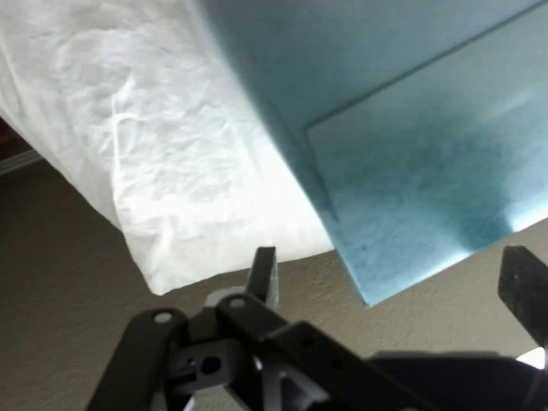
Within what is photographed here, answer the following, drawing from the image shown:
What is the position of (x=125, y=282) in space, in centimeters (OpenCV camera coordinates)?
(-20.6, 10.8, 60.7)

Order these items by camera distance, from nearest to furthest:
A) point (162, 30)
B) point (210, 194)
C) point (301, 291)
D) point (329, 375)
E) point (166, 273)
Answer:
point (329, 375), point (162, 30), point (210, 194), point (166, 273), point (301, 291)

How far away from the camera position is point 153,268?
0.994 feet

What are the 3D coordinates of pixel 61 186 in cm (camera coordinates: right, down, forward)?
(-36.6, -3.2, 76.4)

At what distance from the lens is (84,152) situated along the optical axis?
9.13 inches

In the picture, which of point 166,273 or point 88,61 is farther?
point 166,273

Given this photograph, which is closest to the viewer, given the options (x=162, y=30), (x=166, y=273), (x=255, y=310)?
(x=255, y=310)

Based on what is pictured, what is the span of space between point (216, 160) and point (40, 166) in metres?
0.697

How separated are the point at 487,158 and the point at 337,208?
1.82 inches

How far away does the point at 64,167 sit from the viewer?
25.3cm

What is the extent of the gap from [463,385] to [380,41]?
0.243 ft

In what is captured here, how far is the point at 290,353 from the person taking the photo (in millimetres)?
87

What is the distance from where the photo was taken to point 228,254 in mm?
314

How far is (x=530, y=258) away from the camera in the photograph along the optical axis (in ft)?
0.439

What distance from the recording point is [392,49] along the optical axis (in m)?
0.089

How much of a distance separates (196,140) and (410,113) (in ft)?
0.482

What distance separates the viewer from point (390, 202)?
119 millimetres

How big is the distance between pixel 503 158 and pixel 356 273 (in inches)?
2.22

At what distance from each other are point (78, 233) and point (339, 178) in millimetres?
657

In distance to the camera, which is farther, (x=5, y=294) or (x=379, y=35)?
(x=5, y=294)

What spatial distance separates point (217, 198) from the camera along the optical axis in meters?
0.266

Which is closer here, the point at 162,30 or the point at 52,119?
the point at 162,30

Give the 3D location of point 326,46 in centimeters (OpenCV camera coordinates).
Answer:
(1.1, -3.3, 8.7)
